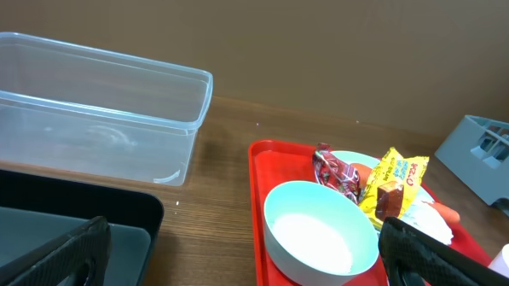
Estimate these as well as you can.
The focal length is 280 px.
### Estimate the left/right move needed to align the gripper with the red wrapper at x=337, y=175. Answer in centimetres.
Right 12.4 centimetres

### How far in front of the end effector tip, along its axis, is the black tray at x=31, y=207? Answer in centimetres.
14.0 centimetres

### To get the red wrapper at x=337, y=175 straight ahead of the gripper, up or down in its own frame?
Down

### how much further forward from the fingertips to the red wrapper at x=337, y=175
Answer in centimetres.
24.8 centimetres

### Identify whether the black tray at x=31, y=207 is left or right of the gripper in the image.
Left

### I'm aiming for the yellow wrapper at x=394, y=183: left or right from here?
Right

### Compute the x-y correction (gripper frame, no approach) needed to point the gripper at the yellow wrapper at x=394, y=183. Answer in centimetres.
Right 17.5 centimetres and down 12.5 centimetres

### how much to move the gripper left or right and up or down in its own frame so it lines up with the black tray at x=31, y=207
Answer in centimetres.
Left 21.4 centimetres and down 11.4 centimetres

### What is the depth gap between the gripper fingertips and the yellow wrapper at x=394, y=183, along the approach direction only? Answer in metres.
0.198 metres

